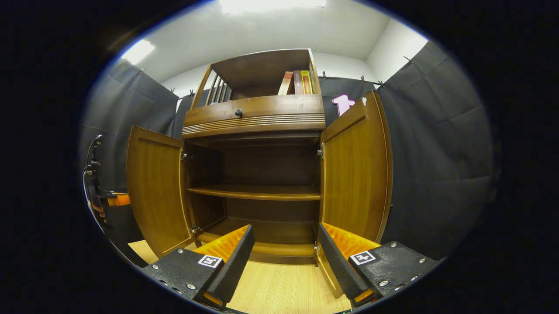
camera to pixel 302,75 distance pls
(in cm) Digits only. 62
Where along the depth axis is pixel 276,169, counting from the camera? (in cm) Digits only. 83
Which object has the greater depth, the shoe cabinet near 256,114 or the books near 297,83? books
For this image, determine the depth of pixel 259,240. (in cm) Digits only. 54
